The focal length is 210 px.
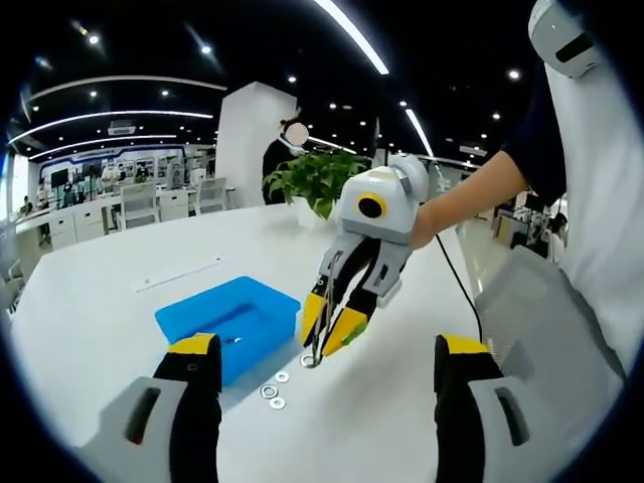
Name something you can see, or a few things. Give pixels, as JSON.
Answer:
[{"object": "small ring", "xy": [307, 359]}]

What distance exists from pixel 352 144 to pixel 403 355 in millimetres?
5863

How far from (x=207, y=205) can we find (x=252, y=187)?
795 millimetres

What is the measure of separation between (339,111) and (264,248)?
4.536m

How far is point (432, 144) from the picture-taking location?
4.771 metres

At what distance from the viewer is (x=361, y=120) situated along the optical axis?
4349 millimetres

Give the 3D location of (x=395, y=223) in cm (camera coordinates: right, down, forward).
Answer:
(6.3, -1.7, 18.7)

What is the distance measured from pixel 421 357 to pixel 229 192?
3.248 metres

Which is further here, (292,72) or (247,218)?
(292,72)

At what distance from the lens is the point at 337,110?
13.142 ft

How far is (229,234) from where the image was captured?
2.262 ft

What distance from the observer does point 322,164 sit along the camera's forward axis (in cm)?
77.8

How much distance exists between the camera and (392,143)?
5.063m

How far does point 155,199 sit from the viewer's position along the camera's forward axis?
5.693 feet

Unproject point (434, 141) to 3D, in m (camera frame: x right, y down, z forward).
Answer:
(2.830, -2.645, 4.615)

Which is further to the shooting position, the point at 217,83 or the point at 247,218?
the point at 217,83

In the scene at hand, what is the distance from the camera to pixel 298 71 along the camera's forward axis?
2698 mm

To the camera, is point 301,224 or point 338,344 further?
point 301,224
